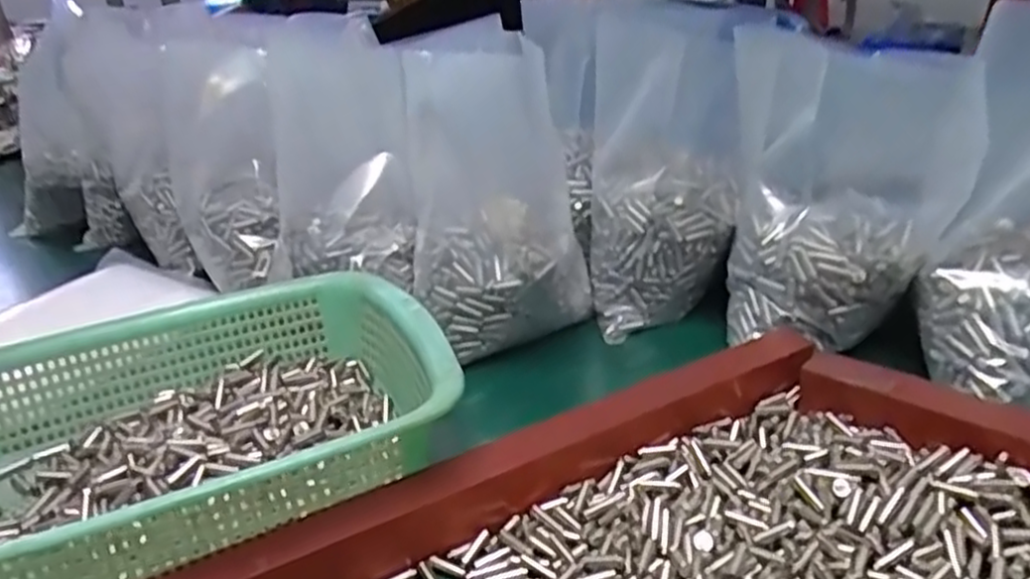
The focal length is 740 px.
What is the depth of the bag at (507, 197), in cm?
53.5
